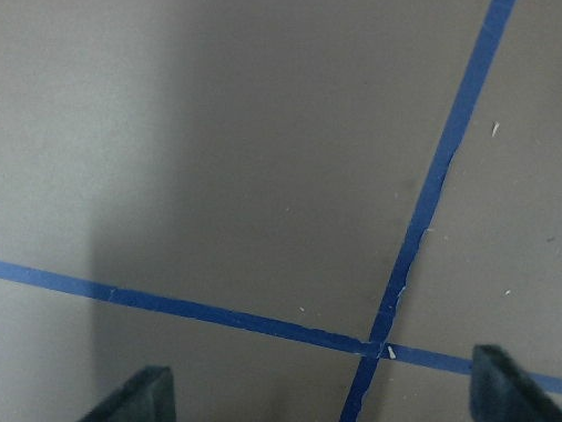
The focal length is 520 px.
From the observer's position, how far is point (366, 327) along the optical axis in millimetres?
274

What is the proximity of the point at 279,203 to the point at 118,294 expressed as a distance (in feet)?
0.32

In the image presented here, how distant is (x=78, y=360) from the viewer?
0.930ft

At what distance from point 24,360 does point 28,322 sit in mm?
25

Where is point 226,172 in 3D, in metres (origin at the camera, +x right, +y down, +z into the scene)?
(-0.026, -0.018, 0.247)

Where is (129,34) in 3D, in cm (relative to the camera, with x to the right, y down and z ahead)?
(-6.6, -7.6, 22.6)

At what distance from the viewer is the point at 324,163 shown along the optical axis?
244 millimetres

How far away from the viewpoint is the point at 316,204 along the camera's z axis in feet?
0.82

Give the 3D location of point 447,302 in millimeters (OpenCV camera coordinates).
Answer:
(86, 48, 269)

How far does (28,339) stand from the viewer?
279 mm

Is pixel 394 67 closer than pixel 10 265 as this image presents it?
Yes

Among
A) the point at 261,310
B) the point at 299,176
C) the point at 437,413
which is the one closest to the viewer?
the point at 299,176

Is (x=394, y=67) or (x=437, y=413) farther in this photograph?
(x=437, y=413)

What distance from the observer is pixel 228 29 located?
22.5 cm

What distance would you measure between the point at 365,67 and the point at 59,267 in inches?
7.08

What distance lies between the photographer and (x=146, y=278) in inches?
10.47

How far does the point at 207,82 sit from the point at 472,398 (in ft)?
0.54

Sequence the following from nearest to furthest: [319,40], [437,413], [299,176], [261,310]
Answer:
[319,40], [299,176], [261,310], [437,413]

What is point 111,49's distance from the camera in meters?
0.23

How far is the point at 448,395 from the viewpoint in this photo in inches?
11.37

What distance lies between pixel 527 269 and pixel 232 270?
0.489ft

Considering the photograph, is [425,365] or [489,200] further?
[425,365]

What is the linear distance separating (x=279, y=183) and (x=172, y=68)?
71mm
